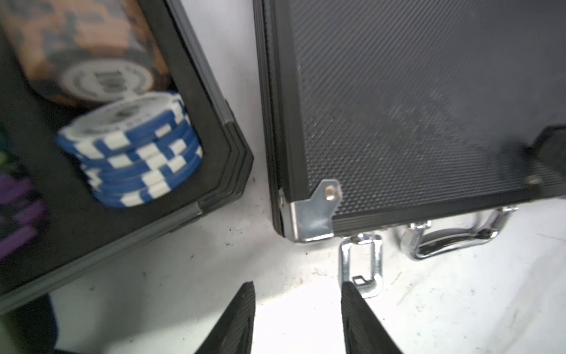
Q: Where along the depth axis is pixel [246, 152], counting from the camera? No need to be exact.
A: 8 cm.
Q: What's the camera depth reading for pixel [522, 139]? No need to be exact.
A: 12 cm.
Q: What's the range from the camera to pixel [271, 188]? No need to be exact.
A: 13 cm.
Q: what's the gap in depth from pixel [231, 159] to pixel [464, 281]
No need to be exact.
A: 9 cm.
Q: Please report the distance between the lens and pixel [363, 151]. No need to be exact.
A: 9 cm.
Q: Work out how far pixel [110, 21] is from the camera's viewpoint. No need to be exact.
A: 6 cm.
